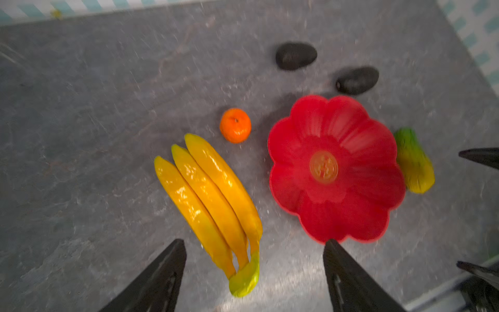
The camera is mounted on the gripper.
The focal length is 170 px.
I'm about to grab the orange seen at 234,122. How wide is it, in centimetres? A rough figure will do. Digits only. 6
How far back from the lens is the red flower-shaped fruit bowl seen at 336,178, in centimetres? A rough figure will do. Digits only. 36
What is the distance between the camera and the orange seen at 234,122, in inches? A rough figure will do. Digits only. 12
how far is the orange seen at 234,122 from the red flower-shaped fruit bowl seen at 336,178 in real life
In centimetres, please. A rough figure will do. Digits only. 23
